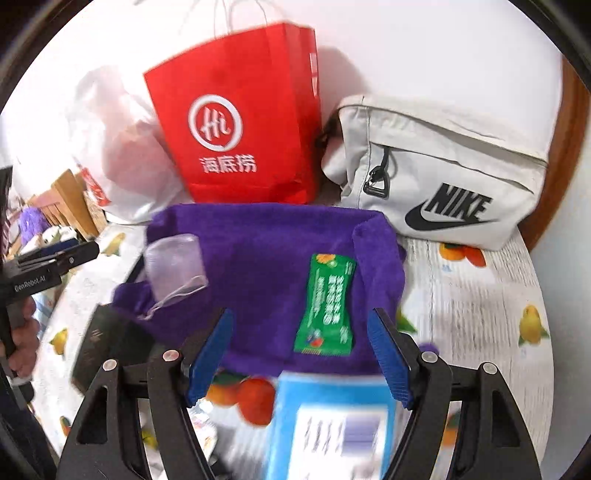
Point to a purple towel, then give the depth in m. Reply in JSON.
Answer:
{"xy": [266, 251], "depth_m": 0.298}

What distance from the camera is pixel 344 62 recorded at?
252 millimetres

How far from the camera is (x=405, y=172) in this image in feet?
0.771

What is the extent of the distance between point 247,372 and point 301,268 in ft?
0.444

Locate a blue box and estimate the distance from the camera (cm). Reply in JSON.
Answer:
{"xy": [332, 425], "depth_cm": 12.1}

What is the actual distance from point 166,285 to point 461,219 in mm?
392

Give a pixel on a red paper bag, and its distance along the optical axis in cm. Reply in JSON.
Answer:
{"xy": [240, 126], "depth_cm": 24.6}

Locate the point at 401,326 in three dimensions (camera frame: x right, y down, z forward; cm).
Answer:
(11.0, 8.2, 22.1)

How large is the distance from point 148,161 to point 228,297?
280 mm

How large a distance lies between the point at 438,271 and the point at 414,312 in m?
0.072

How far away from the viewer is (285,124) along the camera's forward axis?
0.237 metres

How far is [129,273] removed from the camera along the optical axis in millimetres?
258

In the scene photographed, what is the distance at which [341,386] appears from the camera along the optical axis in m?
0.139

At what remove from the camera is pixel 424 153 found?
214 millimetres

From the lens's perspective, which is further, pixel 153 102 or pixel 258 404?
pixel 153 102

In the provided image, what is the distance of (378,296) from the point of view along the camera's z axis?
212 mm

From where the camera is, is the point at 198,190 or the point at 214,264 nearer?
the point at 214,264

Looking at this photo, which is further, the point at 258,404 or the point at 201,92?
the point at 201,92

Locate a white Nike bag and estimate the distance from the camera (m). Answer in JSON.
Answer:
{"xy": [443, 174], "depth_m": 0.216}

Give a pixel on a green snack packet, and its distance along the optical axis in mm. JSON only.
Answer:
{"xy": [327, 303], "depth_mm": 239}

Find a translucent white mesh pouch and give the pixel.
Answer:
(174, 266)

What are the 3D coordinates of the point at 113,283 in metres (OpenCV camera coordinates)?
(-0.322, 0.056, 0.292)

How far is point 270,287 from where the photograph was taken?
0.263 meters
